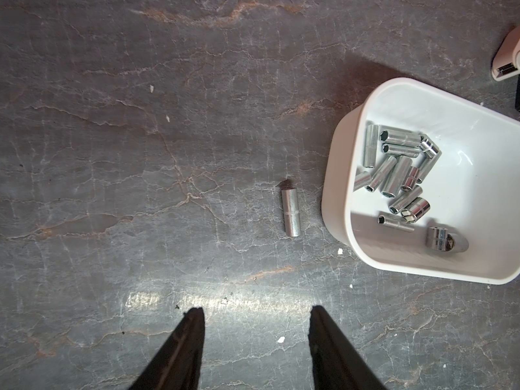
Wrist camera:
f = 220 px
[request] is the white storage box at pixel (482, 184) left or right of the small shiny metal socket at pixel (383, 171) in this picture?
[reply] Right
[request] Quick check: if the gripper pushes 30 centimetres straight ahead, do the fingertips go beyond the white storage box at pixel (482, 184)? True or false?
[reply] True
